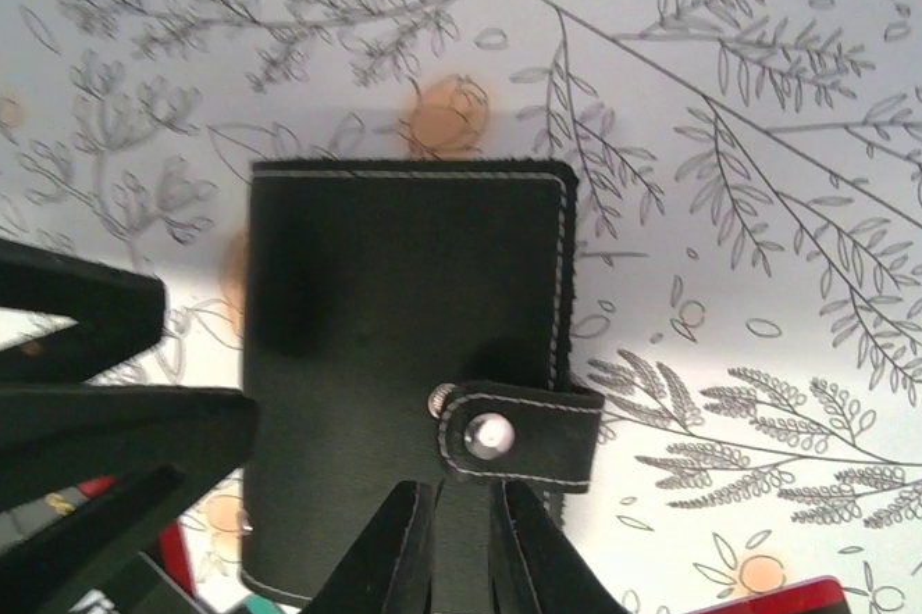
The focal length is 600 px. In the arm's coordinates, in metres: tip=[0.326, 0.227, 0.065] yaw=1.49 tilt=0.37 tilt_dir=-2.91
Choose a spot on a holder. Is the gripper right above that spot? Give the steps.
Holder: at (394, 282)
Spot straight below the gripper: (487, 452)
Error right in the picture ≈ -0.020 m
Error up in the picture ≈ 0.035 m
Picture right, in the arm's axes = (cos(yaw), sin(yaw)) = (cos(1.49), sin(1.49)) = (0.081, 0.997)
Picture up, in the arm's axes = (-sin(yaw), cos(yaw)) = (-0.997, 0.081)
Move = error right × picture right + error up × picture up = -0.020 × (0.081, 0.997) + 0.035 × (-0.997, 0.081) = (-0.037, -0.017) m
New position = tip + move = (0.326, 0.227) + (-0.037, -0.017) = (0.289, 0.210) m
Length of the move = √((-0.037)² + (-0.017)²) = 0.041 m
Lined up (within 0.02 m)? 0.041 ≥ 0.02, so no
